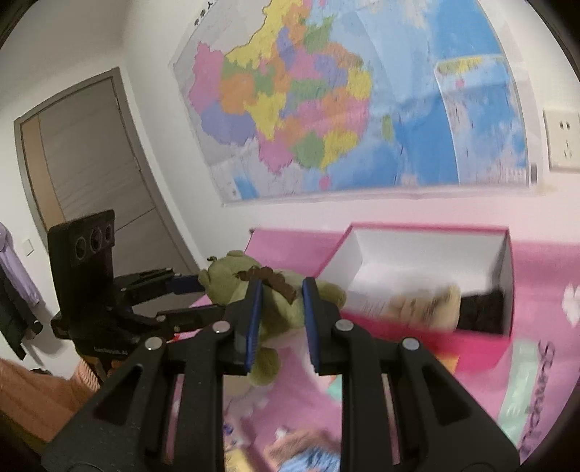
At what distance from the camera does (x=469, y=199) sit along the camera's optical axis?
10.27 inches

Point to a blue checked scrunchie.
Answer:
[308,458]

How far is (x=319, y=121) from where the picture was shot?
39.0 centimetres

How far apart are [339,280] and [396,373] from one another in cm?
31.4

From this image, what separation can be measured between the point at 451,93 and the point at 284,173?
1.353 feet

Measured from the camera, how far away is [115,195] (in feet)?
3.738

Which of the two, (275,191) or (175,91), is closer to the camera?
(275,191)

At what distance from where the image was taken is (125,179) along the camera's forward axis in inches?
46.23

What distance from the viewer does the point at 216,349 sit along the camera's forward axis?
0.231 ft

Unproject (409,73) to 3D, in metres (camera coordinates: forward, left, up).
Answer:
(0.228, -0.187, 0.229)

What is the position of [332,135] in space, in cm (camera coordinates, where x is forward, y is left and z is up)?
(38.9, -9.6, 17.7)

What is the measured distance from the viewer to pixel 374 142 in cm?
33.8

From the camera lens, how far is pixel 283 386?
0.264 metres

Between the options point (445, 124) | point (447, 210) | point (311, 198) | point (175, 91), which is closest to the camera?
point (445, 124)

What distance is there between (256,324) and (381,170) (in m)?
0.357

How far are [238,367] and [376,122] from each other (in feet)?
1.232

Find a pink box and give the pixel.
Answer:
(482, 345)

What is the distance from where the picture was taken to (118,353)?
10.6 centimetres
